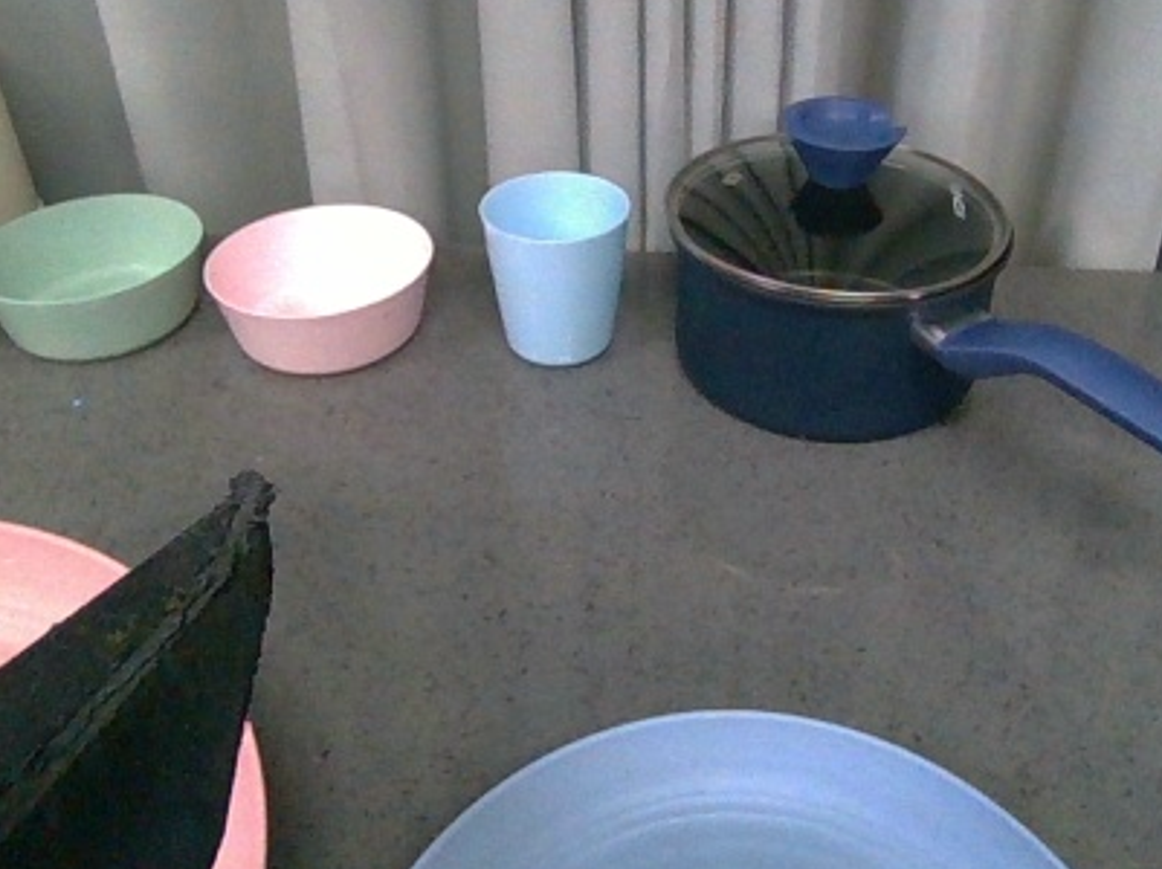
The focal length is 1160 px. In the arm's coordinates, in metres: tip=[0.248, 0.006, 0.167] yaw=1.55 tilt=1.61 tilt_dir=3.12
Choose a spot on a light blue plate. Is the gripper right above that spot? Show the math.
Light blue plate: at (734, 838)
Where the gripper would land: below the image
Offset right in the image ≈ 0.012 m
Offset up in the image ≈ 0.158 m
Image right, in the arm's axes = (cos(yaw), sin(yaw)) = (cos(1.55), sin(1.55)) = (0.021, 1.000)
Image up, in the arm's axes = (-sin(yaw), cos(yaw)) = (-1.000, 0.021)
Move = offset right × image right + offset up × image up = 0.012 × (0.021, 1.000) + 0.158 × (-1.000, 0.021) = (-0.158, 0.015) m
Goal = tip + move = (0.248, 0.006) + (-0.158, 0.015) = (0.090, 0.021) m
Distance to move = √((-0.158)² + 0.015²) = 0.159 m
Lined up (within 0.02 m)? 0.159 ≥ 0.02, so no
